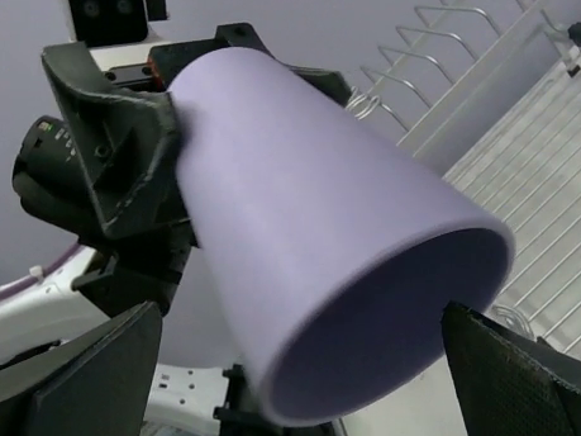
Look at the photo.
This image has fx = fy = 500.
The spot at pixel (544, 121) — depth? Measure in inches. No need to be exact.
That's 26 in.
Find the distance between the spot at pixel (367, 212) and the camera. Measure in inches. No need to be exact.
5 in, roughly.
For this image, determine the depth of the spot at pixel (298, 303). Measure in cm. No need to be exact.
Around 11 cm.
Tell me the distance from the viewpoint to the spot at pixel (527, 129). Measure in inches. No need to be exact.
26 in or so.
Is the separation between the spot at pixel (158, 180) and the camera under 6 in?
no
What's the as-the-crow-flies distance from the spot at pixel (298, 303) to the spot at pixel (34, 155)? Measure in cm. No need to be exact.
It's about 26 cm.
